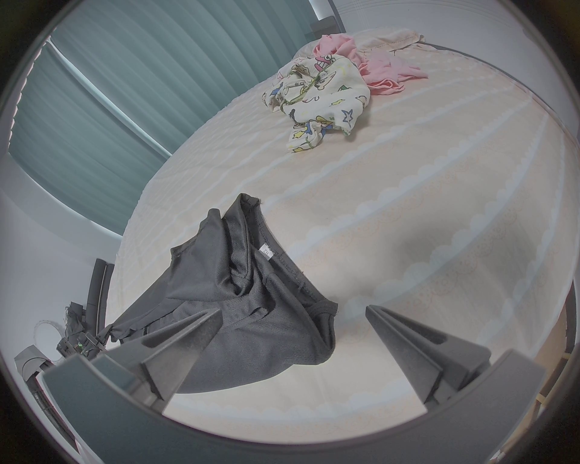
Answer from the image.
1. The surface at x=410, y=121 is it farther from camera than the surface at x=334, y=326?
Yep.
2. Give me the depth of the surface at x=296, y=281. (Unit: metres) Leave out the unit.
0.147
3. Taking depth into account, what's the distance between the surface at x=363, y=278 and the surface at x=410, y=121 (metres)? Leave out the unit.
0.237
